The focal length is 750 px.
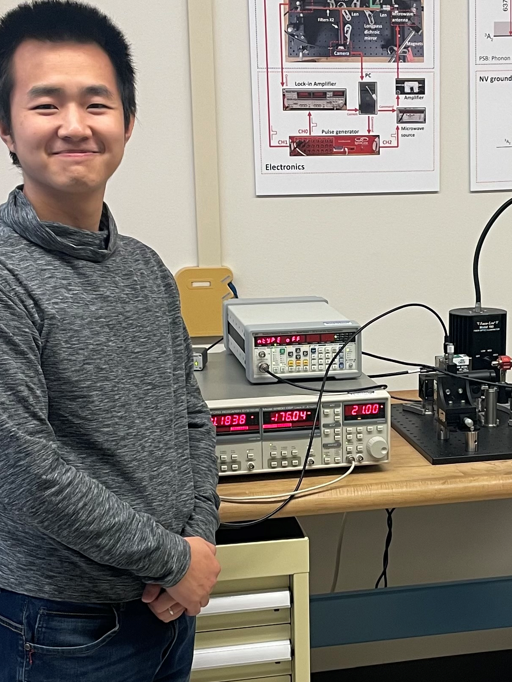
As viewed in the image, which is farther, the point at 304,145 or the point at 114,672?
the point at 304,145

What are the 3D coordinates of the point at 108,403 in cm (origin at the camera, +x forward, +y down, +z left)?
(92, 8, 18)

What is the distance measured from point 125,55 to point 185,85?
92 cm

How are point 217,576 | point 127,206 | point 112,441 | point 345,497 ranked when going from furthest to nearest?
point 127,206 > point 345,497 > point 217,576 > point 112,441

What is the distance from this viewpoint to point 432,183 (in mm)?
2040

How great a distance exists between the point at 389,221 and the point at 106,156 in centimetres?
122

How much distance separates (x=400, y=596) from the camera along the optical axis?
5.95ft

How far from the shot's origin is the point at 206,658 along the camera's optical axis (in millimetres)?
1318

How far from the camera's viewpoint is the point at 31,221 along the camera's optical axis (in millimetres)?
909

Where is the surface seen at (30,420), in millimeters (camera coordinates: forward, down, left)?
(840, 90, 254)

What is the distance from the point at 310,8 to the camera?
1908 millimetres

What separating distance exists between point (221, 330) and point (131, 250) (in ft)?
2.97

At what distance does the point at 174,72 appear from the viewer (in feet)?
6.13

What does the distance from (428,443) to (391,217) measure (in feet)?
2.40

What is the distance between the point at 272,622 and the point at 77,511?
0.64m

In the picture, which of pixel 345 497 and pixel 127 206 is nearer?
pixel 345 497

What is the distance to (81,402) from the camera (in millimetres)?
904

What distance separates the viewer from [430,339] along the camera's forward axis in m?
2.11

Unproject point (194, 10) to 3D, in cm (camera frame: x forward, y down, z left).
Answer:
(183, -80, 15)

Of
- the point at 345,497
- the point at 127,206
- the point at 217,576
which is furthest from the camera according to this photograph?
the point at 127,206

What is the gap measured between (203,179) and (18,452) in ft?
3.93

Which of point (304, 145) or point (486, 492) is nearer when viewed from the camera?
point (486, 492)

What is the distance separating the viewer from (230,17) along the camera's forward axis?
6.14ft
